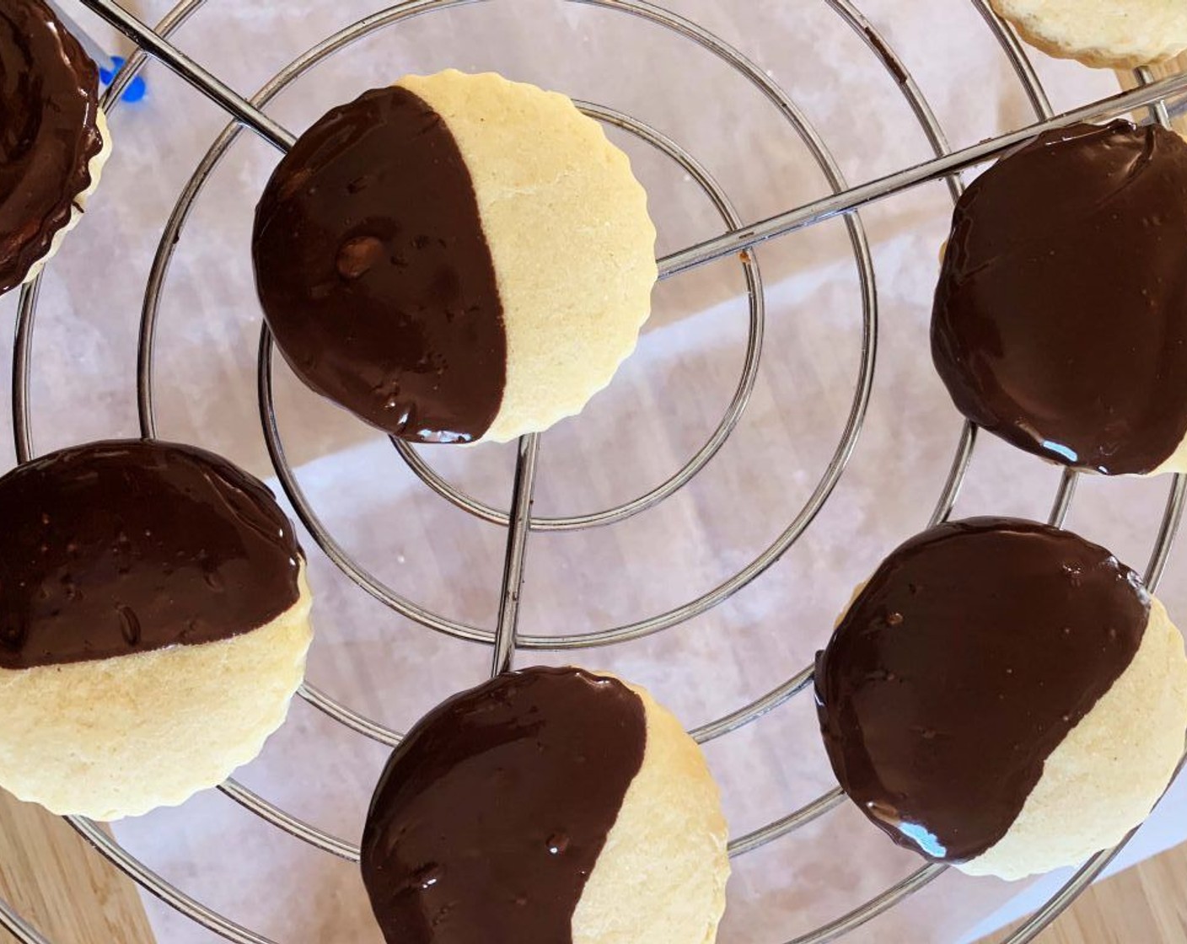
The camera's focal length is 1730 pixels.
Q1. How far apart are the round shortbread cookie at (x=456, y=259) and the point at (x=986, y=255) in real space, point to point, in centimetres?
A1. 8.1 cm

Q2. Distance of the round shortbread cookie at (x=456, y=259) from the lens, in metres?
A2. 0.258 m

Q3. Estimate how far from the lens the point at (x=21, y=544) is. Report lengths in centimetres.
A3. 26.0 cm

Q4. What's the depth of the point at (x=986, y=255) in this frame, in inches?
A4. 10.5 in

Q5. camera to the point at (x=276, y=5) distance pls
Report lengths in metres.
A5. 0.336 m

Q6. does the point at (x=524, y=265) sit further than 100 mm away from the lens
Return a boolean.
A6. true

